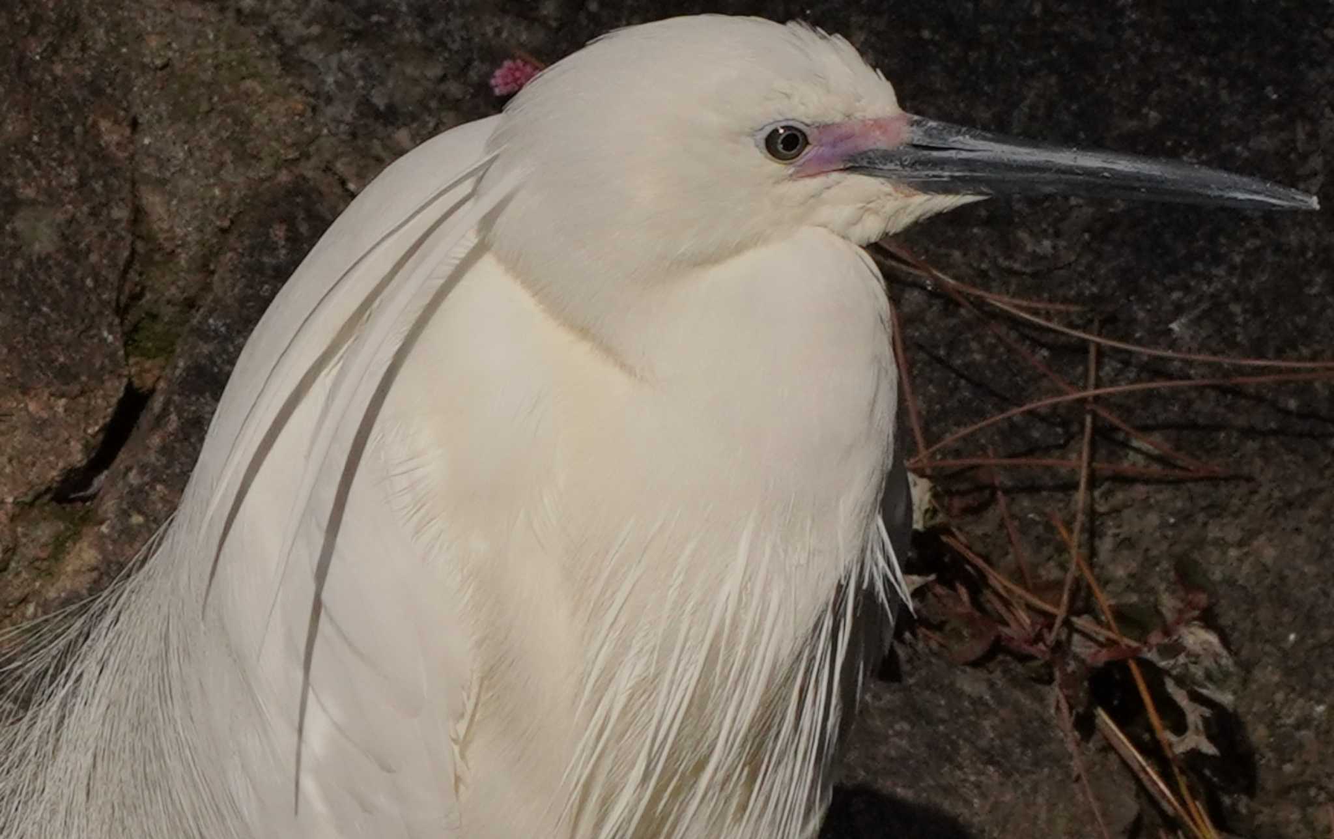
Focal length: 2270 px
A string stretched from point (1182, 73) to the thin brown stick at (1079, 497) would measure 8 cm.
The thin brown stick at (1079, 497) lies at roughly 44 cm from the camera.
Looking through the camera, point (1286, 254) is about 42 cm away.
The distance between the lens and point (668, 298) is 30 cm.
The distance of point (1286, 254) from point (546, 416) is about 18 cm.
